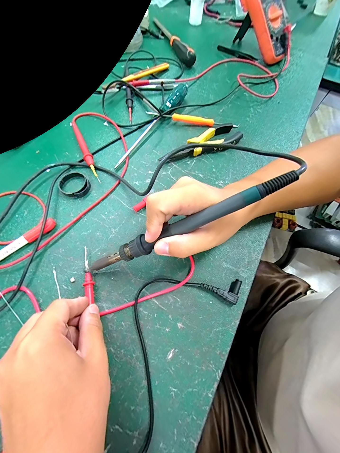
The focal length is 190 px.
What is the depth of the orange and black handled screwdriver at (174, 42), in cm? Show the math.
Edges: (153, 22), (196, 60)
True span across the line of sight ≈ 14.4 cm
Span in the image = √((196 − 153)² + (60 − 22)²) = 57 px
Distance from the camera = focal length × true span ÷ span in the image = 190 × 14.4 ÷ 57 = 48.0 cm
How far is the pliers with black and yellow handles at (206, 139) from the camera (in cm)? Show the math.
Edges: (171, 156), (242, 137)
True span across the line of sight ≈ 12.8 cm
Span in the image = √((242 − 171)² + (156 − 137)²) = 73 px
Distance from the camera = focal length × true span ÷ span in the image = 190 × 12.8 ÷ 73 = 33.3 cm
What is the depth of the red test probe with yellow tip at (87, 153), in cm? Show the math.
Edges: (78, 115), (98, 182)
True span across the line of sight ≈ 11.9 cm
Span in the image = √((98 − 78)² + (182 − 115)²) = 70 px
Distance from the camera = focal length × true span ÷ span in the image = 190 × 11.9 ÷ 70 = 32.3 cm
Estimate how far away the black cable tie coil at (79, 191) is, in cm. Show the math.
Edges: (58, 185), (91, 185)
True span across the line of sight ≈ 5.0 cm
Span in the image = 91 − 58 = 33 px
Distance from the camera = focal length × true span ÷ span in the image = 190 × 5.0 ÷ 33 = 28.8 cm
